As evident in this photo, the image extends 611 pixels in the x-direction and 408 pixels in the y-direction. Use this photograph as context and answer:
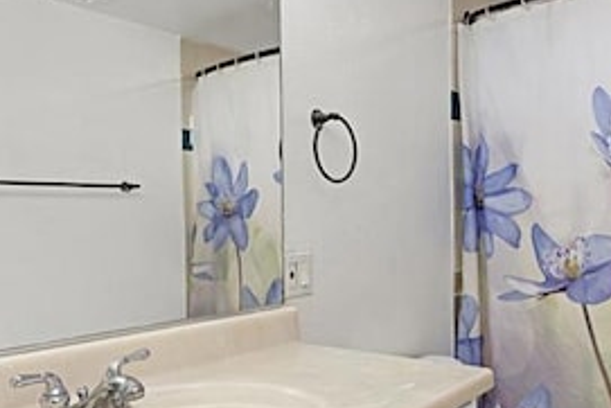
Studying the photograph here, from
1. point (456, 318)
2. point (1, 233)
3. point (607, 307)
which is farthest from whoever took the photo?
point (456, 318)

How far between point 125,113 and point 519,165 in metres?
1.28

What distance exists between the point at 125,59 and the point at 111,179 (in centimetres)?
25

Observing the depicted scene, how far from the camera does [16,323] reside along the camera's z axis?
1155 mm

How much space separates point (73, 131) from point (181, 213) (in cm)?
31

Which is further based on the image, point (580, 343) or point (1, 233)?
point (580, 343)

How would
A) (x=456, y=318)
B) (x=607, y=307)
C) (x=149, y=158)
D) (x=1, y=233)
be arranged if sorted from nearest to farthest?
1. (x=1, y=233)
2. (x=149, y=158)
3. (x=607, y=307)
4. (x=456, y=318)

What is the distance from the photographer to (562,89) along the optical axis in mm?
1986

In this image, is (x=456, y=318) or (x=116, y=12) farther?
(x=456, y=318)

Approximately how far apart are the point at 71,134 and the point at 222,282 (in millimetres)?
467

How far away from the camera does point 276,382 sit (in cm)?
123

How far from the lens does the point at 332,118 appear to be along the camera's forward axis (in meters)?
1.76

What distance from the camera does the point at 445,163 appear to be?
228cm

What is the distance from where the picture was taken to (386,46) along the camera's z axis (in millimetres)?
1996

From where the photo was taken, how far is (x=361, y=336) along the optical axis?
1.85 meters

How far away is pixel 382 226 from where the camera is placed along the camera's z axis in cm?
196

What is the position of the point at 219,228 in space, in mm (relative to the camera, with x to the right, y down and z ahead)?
(-191, 58, 1527)

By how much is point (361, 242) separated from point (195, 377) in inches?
29.2

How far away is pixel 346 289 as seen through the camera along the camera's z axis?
1.82 m

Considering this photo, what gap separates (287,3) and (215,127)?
395 mm

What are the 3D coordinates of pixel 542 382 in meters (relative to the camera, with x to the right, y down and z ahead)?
(0.77, 0.58, 2.05)

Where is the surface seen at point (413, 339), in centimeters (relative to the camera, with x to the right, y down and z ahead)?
(35, 43, 205)
